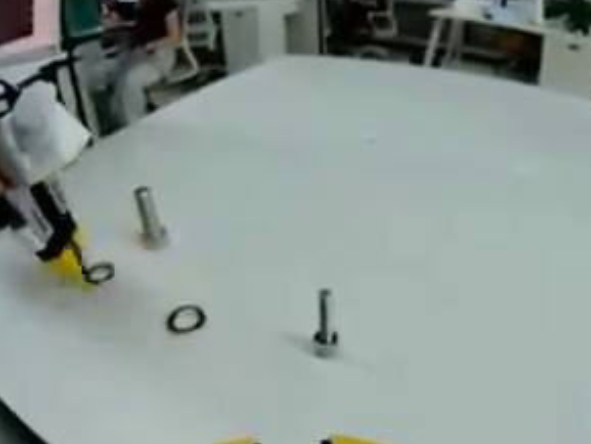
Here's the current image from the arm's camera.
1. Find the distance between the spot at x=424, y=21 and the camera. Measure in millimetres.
4704 mm.
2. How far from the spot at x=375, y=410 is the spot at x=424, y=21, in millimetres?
5339 mm.
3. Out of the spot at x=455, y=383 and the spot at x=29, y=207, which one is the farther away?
The spot at x=29, y=207.
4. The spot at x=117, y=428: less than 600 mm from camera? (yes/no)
Yes.
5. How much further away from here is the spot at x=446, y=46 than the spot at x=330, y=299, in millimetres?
4133 mm.
